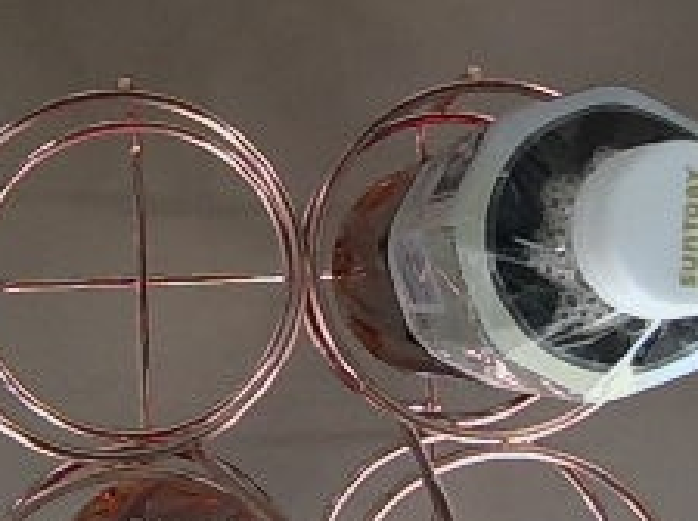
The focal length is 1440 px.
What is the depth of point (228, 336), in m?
0.488
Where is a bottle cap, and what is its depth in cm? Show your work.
Pixel: (671, 224)
Opposite edges: (670, 141), (670, 317)
Span in pixels = 317 - 141 = 176 px
Actual span ≈ 3.1 cm
Depth = focal length · actual span / span in pixels = 1440 · 3.1 / 176 = 25.4 cm
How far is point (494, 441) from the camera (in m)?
0.492
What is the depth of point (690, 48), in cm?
49.4
